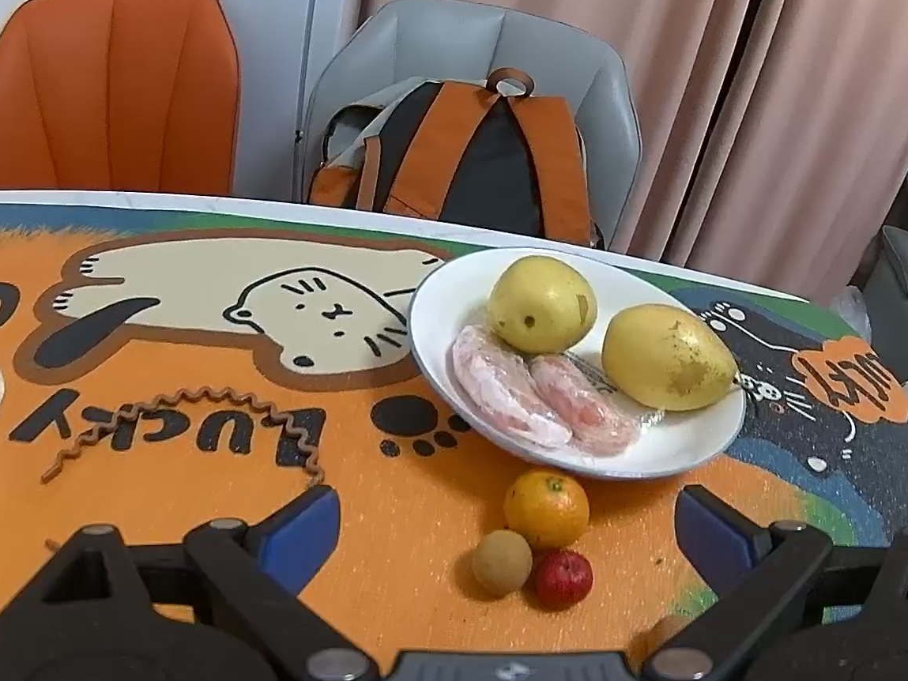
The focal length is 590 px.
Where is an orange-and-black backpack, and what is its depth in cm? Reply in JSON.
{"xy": [469, 159], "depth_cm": 71.3}
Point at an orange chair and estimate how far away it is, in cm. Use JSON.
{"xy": [110, 88], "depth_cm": 73.9}
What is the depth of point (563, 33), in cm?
79.7
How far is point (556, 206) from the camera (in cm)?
72.5
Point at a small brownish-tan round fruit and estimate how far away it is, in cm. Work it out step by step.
Location: (502, 562)
Edges: (474, 547), (528, 578)
Span in the image = √((528 − 474)² + (578 − 547)²) = 62 px
Real span ≈ 2.7 cm
Depth = focal length × real span / span in the image = 590 × 2.7 / 62 = 25.7 cm
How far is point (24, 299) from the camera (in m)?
0.31
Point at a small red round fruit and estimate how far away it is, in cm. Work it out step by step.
Location: (562, 579)
Edges: (530, 580), (593, 580)
Span in the image = 593 − 530 = 63 px
Real span ≈ 2.8 cm
Depth = focal length × real span / span in the image = 590 × 2.8 / 63 = 26.2 cm
